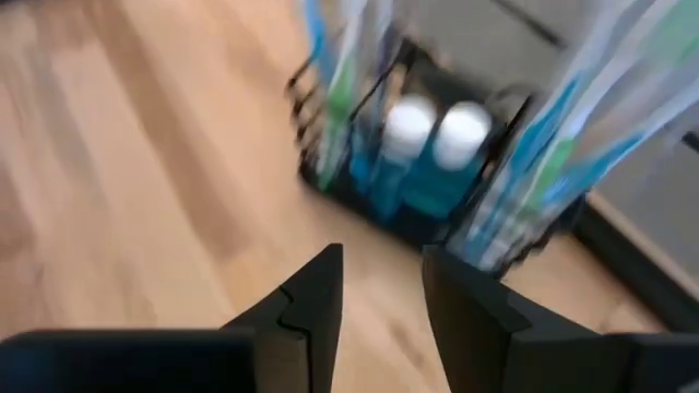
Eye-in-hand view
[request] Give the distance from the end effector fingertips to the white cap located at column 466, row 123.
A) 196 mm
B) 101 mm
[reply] B
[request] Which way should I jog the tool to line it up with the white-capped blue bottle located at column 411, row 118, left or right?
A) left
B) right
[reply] B
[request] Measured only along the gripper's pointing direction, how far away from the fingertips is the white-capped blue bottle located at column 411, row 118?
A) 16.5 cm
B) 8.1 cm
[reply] B
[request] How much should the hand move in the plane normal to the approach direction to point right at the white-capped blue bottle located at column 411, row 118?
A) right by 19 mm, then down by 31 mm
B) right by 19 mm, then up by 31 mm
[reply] B
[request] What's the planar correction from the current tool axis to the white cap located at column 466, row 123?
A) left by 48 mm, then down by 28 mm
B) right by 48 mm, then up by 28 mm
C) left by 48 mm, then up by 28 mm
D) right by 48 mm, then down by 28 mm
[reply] B
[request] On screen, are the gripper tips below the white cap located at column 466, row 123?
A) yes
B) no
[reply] A
